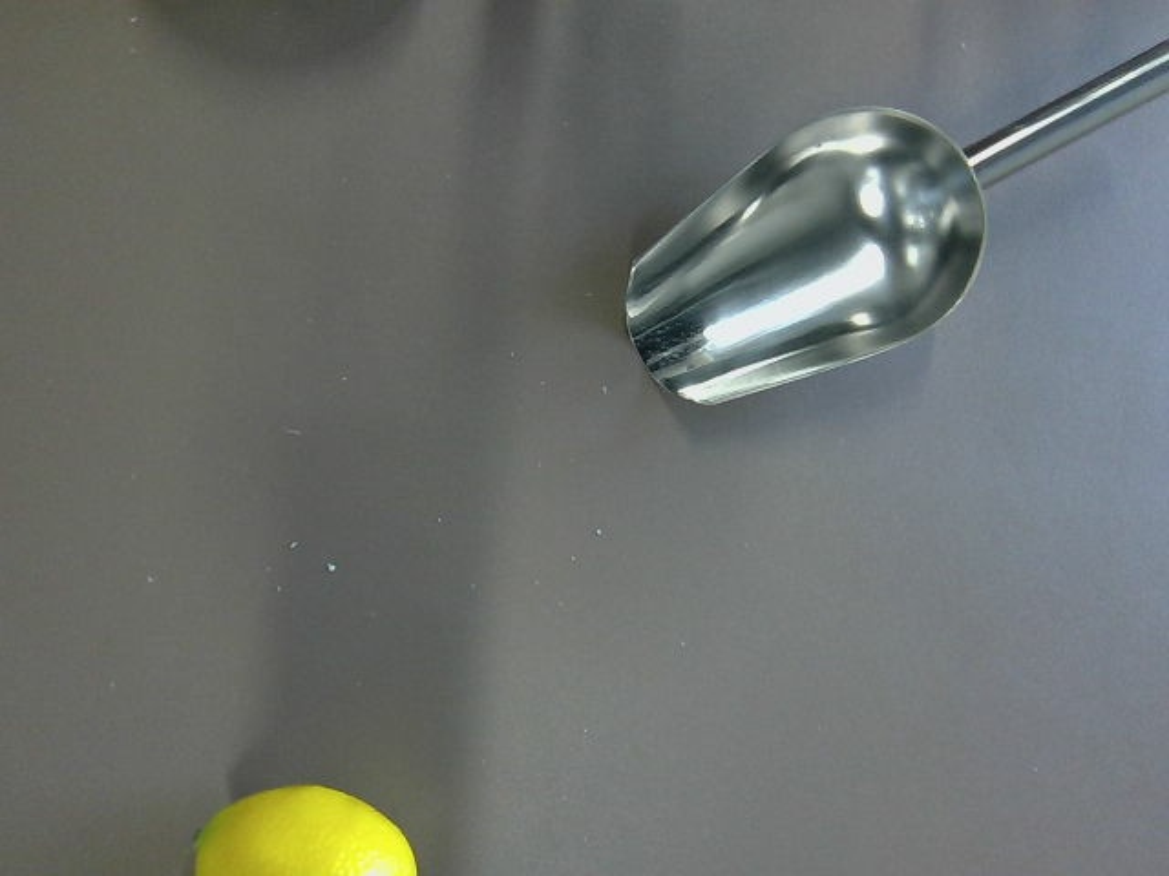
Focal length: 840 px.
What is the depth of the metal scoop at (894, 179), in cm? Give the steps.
Real span ≈ 8.7 cm
Endpoints: (859, 110), (955, 301)
Span in pixels = √((955 - 859)² + (301 - 110)²) = 214 px
Distance from the camera = focal length · real span / span in pixels = 840 · 8.7 / 214 = 34.1 cm
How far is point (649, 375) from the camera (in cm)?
37.7
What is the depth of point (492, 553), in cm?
37.4
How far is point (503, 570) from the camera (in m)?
0.374
